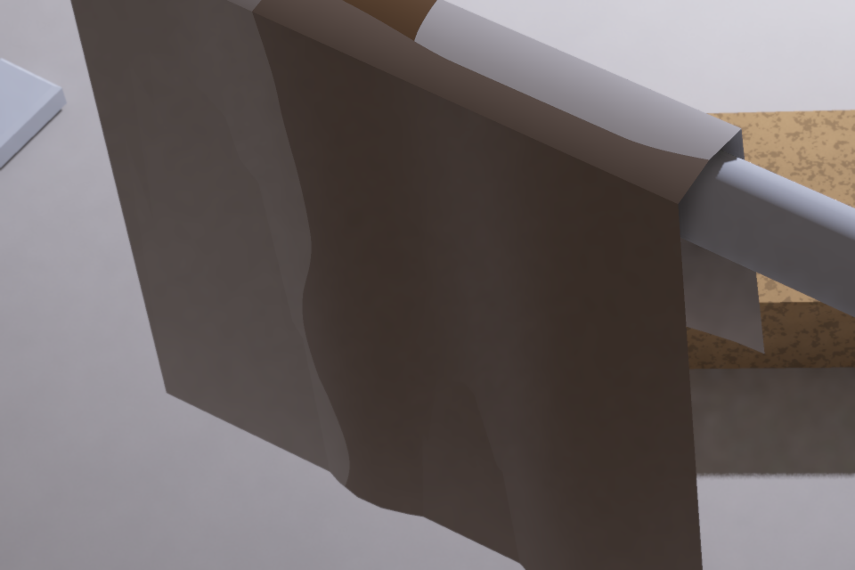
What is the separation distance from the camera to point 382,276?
69.9 centimetres

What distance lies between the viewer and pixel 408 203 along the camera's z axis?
66.9 cm

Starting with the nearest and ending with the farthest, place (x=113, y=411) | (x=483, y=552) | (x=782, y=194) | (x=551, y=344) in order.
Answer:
1. (x=782, y=194)
2. (x=551, y=344)
3. (x=483, y=552)
4. (x=113, y=411)

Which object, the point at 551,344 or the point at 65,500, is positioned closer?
the point at 551,344

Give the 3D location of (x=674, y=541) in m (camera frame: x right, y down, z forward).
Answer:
(0.065, 0.067, 0.704)

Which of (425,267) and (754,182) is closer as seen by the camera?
(754,182)

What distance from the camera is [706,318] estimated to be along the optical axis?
2.233ft

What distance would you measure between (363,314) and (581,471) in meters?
0.07

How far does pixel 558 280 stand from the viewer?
64.6 cm

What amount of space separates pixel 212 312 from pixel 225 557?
0.10 meters

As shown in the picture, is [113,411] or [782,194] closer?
[782,194]

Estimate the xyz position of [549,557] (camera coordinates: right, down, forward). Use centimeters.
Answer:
(3.4, 7.5, 74.0)

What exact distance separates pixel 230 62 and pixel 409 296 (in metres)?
0.08

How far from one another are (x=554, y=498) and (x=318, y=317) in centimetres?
8.1

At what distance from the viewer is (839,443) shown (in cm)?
83.5

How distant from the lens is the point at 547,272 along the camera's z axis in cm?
64.7

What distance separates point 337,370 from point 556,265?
0.12m

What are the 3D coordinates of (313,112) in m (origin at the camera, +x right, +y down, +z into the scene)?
(-0.028, -0.043, 0.665)

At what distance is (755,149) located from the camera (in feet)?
2.86

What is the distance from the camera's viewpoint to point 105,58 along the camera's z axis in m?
0.71

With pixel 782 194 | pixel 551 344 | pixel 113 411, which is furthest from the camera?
pixel 113 411

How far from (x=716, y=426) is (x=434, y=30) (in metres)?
0.25

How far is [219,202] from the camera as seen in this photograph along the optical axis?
72.7cm
